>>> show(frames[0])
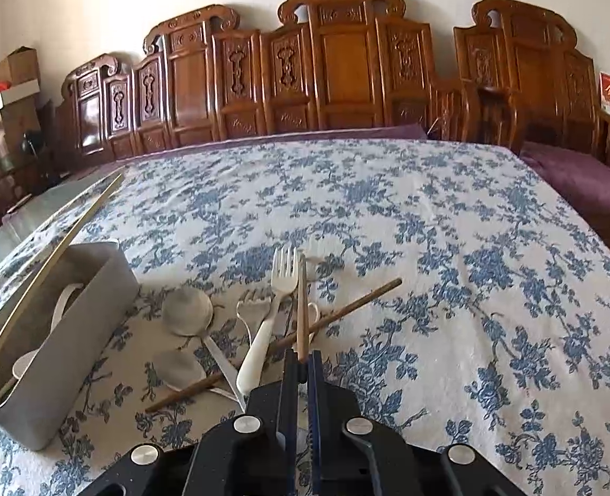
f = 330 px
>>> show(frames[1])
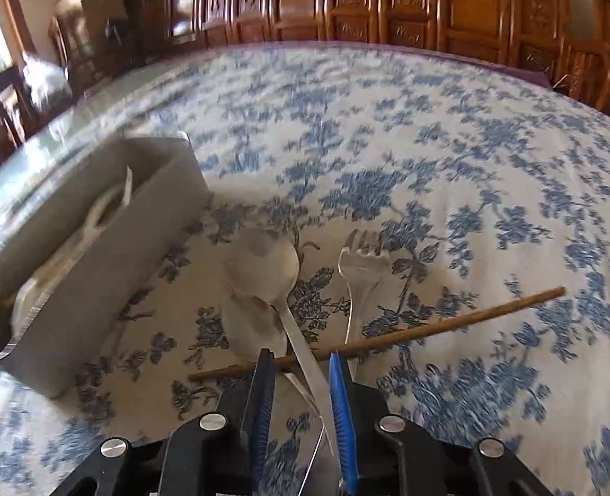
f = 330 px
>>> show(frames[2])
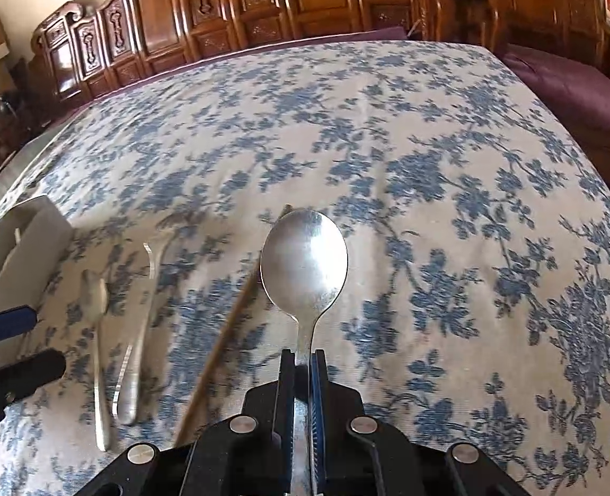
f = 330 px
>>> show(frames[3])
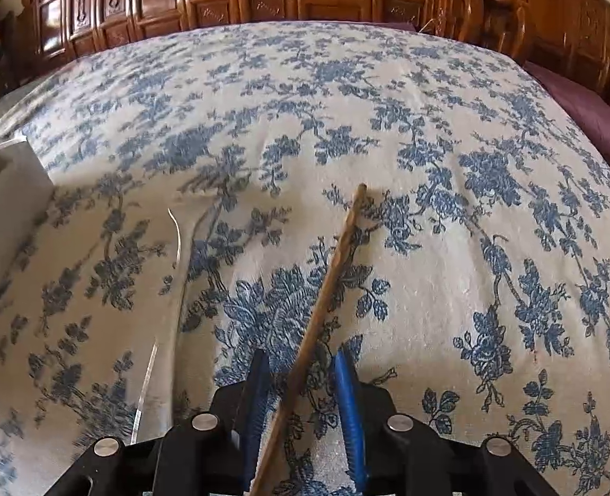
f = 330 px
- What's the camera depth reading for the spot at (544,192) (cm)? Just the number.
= 20.0
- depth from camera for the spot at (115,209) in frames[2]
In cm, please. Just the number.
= 30.2
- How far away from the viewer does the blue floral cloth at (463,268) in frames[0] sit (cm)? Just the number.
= 27.7
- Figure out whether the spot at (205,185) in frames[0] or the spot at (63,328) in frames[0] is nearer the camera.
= spot at (63,328) in frames[0]
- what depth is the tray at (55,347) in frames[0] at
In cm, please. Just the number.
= 18.0
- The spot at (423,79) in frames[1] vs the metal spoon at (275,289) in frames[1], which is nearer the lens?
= metal spoon at (275,289) in frames[1]
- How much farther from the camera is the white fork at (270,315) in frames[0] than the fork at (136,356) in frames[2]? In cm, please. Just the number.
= 6.3
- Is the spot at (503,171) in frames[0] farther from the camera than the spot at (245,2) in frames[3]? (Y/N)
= N
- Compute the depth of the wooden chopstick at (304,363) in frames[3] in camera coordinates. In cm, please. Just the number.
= 12.8
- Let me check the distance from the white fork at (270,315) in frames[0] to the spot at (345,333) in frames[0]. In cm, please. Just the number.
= 5.9
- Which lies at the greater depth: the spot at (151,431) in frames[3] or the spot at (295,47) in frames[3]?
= spot at (295,47) in frames[3]
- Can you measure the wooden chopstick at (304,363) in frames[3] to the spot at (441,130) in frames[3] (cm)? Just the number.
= 21.9
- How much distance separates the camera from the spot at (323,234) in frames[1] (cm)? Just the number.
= 21.4
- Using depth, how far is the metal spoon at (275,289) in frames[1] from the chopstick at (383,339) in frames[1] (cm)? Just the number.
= 6.7
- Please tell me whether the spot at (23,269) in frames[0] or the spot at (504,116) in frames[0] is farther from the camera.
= spot at (504,116) in frames[0]
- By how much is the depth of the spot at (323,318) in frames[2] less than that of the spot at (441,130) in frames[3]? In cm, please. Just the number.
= 6.5
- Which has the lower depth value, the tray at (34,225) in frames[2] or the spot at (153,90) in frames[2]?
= tray at (34,225) in frames[2]
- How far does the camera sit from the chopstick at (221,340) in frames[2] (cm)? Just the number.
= 18.0
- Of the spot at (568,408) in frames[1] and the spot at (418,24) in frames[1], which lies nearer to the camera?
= spot at (568,408) in frames[1]
